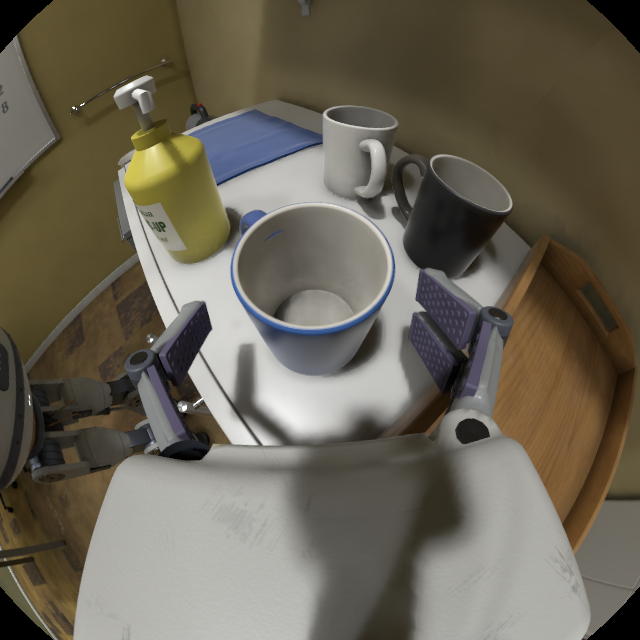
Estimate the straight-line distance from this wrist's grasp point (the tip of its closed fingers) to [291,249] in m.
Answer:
0.053

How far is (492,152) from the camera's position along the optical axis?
229 millimetres

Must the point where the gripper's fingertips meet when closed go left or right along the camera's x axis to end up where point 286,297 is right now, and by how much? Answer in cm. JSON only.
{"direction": "left", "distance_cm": 2.3}

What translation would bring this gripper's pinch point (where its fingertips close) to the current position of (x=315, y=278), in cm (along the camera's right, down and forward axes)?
(0.1, -2.8, 6.4)

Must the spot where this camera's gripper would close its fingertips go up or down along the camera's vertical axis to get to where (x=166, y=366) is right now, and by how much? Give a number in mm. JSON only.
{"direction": "down", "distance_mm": 23}

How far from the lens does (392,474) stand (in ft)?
0.107

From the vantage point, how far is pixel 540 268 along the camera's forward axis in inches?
9.07

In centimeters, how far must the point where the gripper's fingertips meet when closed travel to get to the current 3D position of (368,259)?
4.7

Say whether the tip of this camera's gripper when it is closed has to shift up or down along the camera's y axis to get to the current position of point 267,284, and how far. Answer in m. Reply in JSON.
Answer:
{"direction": "up", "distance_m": 0.020}

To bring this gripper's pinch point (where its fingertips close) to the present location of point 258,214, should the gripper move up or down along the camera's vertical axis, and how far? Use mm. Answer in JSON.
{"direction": "up", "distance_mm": 60}

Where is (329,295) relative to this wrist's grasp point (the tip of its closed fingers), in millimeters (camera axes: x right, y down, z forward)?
(12, -16, 77)

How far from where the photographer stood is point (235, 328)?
7.94 inches

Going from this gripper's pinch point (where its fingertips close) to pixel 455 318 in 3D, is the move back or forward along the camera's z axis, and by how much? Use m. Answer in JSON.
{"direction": "back", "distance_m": 0.037}

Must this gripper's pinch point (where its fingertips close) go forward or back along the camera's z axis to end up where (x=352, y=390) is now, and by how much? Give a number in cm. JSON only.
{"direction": "forward", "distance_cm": 5.2}

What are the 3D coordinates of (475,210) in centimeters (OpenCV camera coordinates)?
(11.0, -7.7, 14.2)

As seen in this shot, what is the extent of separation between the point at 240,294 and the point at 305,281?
9.7cm

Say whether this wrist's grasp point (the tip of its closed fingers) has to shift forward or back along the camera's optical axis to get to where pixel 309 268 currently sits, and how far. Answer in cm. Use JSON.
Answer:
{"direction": "forward", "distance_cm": 5.3}

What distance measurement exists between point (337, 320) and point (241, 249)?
0.103 metres

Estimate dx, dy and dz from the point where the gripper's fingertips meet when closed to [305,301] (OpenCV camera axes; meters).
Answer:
(-0.008, -0.011, 0.075)

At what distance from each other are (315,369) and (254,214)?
0.345 feet
